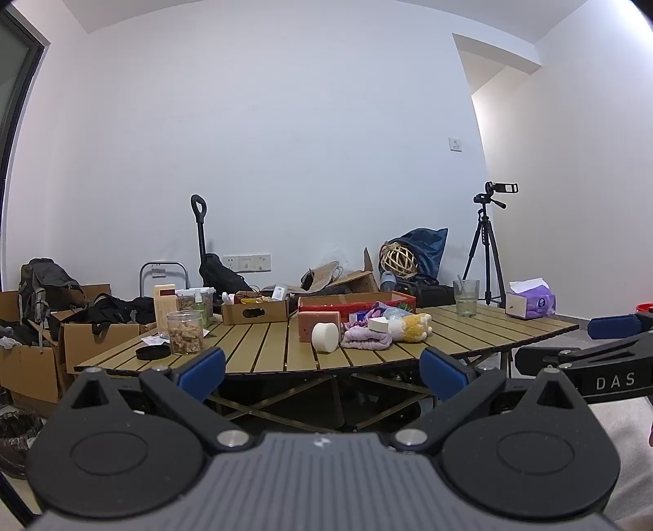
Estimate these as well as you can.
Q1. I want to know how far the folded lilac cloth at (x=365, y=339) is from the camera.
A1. approx. 0.614 metres

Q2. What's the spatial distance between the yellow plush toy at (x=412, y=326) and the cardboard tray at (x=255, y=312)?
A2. approx. 0.534 metres

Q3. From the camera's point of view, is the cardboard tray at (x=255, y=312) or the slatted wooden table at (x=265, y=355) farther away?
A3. the cardboard tray

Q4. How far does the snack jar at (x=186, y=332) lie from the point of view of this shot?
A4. approx. 0.618 metres

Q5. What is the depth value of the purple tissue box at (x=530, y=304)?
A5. approx. 0.680 metres

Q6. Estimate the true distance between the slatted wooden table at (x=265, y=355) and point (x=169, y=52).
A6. approx. 2.071 metres

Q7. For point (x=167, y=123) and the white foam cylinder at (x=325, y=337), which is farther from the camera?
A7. point (x=167, y=123)

